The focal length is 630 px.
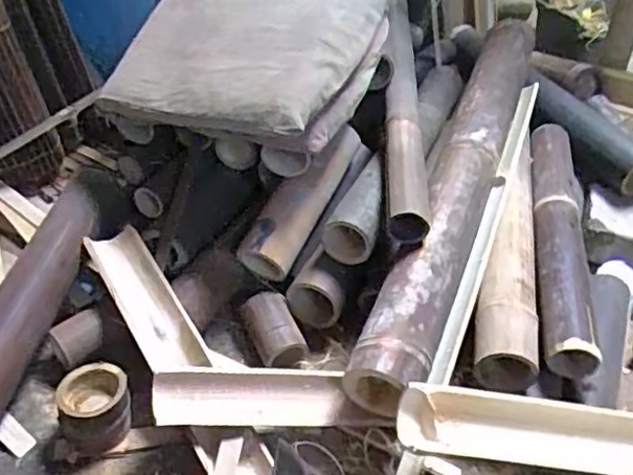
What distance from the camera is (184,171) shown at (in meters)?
0.890

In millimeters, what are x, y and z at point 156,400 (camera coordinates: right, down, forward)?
(-168, 171, 652)

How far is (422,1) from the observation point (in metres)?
1.251

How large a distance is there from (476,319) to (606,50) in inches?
28.58

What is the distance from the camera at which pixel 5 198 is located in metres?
0.850

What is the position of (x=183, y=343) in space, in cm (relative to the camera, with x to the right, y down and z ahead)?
(-16.0, 12.8, 74.7)

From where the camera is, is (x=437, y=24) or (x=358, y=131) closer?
(x=358, y=131)

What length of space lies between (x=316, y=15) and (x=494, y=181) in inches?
12.90

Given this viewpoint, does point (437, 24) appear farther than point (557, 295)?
Yes

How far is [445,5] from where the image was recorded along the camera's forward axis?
1.265 m

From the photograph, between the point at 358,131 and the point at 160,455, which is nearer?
the point at 160,455

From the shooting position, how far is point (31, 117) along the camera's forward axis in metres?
0.870

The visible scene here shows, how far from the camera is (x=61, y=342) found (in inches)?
28.97

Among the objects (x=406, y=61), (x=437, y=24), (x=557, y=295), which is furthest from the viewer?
(x=437, y=24)

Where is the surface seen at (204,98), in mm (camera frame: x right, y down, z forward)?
(-135, -167, 750)

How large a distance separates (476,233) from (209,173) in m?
0.386

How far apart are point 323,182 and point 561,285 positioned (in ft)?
1.064

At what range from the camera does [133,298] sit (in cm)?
74.8

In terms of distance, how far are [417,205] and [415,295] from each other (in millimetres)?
125

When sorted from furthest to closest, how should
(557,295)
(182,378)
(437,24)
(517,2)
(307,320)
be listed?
1. (517,2)
2. (437,24)
3. (307,320)
4. (557,295)
5. (182,378)

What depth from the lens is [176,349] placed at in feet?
2.432

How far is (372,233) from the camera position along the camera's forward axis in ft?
2.634

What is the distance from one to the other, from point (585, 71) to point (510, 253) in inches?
19.71
